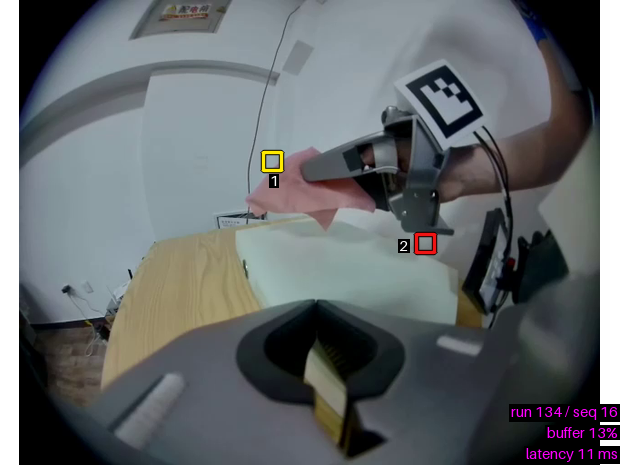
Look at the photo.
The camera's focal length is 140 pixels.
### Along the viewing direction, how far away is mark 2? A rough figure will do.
Around 29 cm.

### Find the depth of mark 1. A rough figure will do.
Depth: 68 cm.

